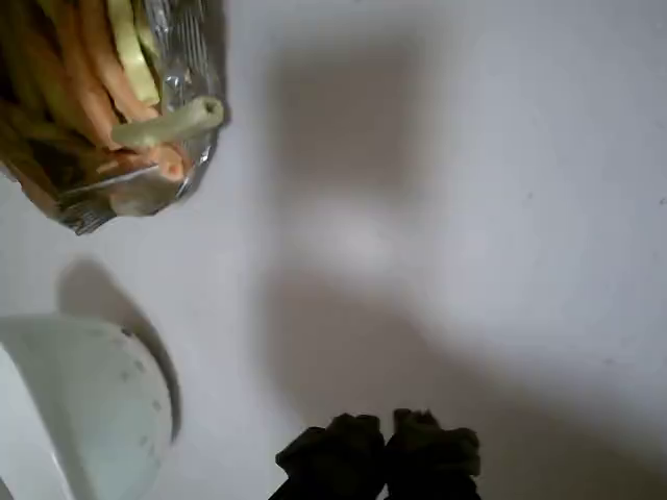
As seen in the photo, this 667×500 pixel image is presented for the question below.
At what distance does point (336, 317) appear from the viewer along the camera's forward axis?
16.7 cm

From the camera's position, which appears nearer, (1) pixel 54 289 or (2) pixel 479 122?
(2) pixel 479 122

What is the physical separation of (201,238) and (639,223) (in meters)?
0.145

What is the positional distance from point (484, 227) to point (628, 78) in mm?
50

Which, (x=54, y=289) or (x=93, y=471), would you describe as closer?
(x=93, y=471)

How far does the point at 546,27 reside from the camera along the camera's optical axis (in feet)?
0.364

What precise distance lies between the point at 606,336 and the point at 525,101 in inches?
2.23

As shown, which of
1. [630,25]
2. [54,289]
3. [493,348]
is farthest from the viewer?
[54,289]

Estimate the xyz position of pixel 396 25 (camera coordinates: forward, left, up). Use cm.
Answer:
(13.1, -0.5, 5.4)

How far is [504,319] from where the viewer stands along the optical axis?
0.135 metres

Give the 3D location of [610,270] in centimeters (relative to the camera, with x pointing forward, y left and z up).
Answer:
(11.7, -5.2, -0.5)

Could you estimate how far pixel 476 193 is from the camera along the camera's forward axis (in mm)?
132

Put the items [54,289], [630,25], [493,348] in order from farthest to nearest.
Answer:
[54,289], [493,348], [630,25]

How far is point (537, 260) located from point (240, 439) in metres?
0.147

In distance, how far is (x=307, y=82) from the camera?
15.1 cm

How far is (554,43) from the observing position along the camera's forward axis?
111 millimetres

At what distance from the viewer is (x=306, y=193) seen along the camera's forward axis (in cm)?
16.1

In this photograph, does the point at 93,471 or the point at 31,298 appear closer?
the point at 93,471

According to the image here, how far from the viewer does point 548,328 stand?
129 mm

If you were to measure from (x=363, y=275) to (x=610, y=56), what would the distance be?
88 mm

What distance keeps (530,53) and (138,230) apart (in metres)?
0.172

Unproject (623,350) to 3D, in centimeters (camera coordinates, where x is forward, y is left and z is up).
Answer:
(11.9, -5.8, -2.4)

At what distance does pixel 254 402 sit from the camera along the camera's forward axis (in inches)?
7.93
